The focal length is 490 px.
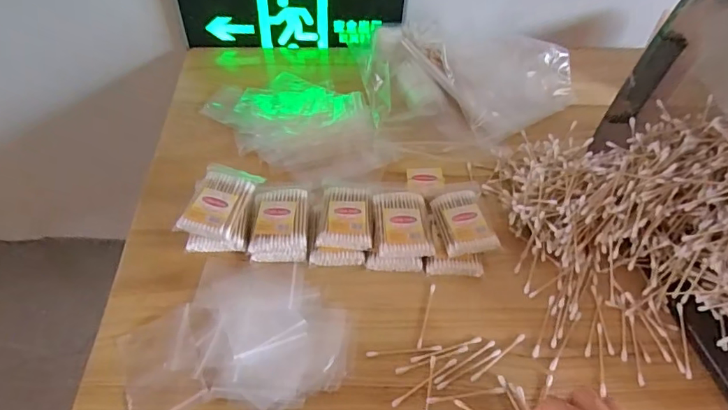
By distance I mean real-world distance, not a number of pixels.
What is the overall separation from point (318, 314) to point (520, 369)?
19.3 cm

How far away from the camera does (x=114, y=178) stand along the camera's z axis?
39.58 inches

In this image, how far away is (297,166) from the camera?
597 millimetres

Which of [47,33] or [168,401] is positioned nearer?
[168,401]

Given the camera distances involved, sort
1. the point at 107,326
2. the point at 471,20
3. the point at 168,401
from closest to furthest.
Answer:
the point at 168,401 → the point at 107,326 → the point at 471,20

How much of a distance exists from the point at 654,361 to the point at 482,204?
234mm

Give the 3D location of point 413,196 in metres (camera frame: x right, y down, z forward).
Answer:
(0.054, -0.009, 0.529)

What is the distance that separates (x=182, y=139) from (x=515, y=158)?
42.2 cm

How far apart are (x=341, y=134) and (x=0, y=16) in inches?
21.87

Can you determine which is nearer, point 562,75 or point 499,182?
point 499,182

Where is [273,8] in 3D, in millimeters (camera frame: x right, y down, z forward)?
(-133, -288, 713)

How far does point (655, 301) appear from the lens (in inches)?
19.06

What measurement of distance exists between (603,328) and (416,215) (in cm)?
21.3

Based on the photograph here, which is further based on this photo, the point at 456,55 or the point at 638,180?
the point at 456,55

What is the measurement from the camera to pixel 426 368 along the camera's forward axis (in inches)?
17.47

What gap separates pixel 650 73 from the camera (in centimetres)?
51.6

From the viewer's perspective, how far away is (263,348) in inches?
17.34

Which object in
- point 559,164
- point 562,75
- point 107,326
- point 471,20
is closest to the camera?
point 107,326

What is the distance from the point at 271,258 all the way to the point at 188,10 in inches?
16.89

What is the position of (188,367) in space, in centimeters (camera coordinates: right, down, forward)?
(-15.8, 14.6, 43.7)

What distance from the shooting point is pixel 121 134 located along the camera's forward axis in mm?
960

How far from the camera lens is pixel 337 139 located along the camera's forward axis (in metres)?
0.615

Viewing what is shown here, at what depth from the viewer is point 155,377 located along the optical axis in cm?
43.4
